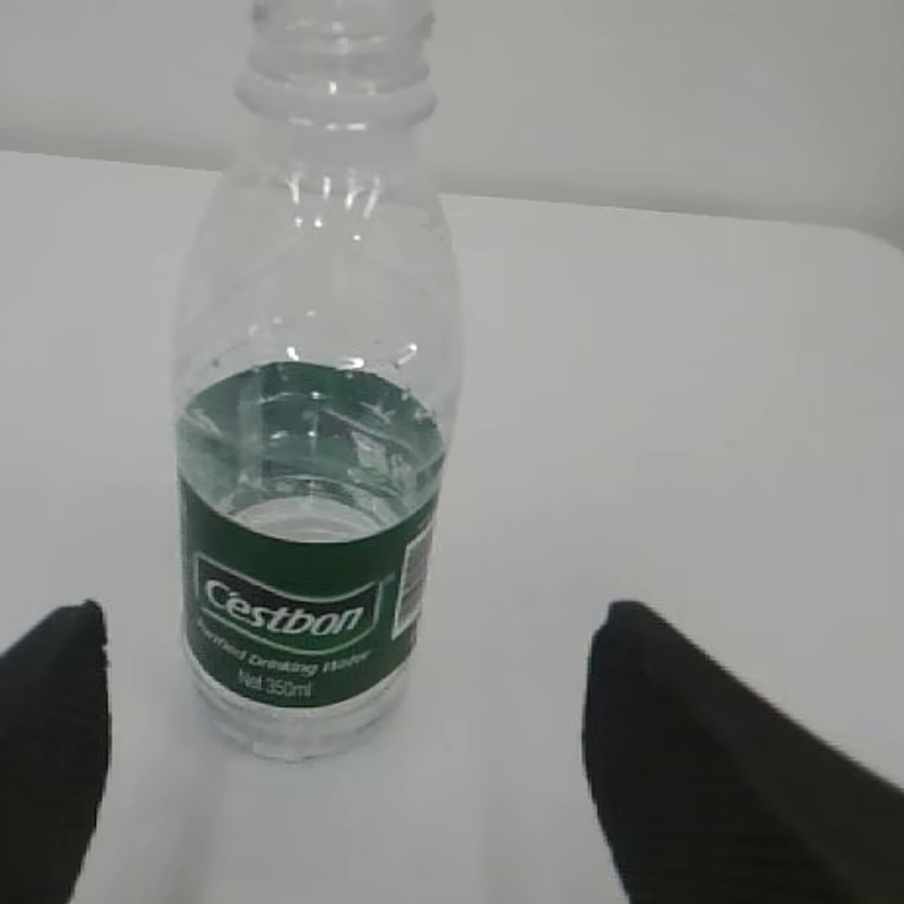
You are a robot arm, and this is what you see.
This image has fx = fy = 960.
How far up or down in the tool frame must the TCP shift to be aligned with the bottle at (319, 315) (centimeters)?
up: 2
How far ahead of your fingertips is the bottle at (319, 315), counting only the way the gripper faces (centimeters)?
7
